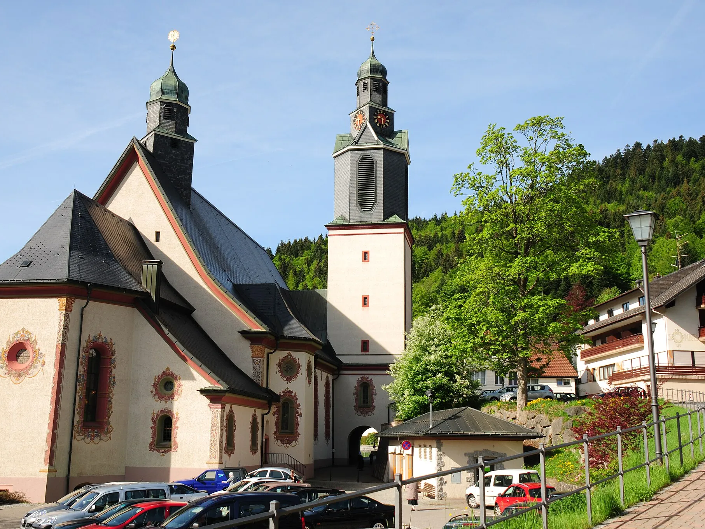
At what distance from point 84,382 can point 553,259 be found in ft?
65.5

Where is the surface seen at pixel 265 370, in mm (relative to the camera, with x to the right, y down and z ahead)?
(-4054, 4913, 32151)

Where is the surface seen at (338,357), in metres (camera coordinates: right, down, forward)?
(-0.88, 5.67, 42.22)

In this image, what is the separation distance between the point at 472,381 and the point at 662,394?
392 inches

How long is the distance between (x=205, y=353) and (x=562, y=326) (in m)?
15.4

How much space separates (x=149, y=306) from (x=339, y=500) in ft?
76.4

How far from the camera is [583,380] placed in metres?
57.7

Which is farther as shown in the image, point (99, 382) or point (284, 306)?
point (284, 306)

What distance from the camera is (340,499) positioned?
20.7 ft

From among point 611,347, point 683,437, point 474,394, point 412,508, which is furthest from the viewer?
point 611,347

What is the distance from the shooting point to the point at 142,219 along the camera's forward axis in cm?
3267

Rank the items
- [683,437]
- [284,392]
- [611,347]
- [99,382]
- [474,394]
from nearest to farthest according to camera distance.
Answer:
1. [683,437]
2. [99,382]
3. [284,392]
4. [474,394]
5. [611,347]

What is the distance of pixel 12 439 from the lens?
2403cm

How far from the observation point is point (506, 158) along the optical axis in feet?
103

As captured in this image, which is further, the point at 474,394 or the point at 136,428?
the point at 474,394

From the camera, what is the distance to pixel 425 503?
2496 centimetres

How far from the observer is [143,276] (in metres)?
28.8

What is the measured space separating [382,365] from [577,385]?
2198 centimetres

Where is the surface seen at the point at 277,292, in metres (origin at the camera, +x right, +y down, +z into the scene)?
(-3.74, 1.41, 34.59)

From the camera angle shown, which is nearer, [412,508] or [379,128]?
[412,508]

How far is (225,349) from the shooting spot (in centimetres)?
3182

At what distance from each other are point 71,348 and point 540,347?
64.1 ft

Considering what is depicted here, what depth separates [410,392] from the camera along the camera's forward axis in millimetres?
37473
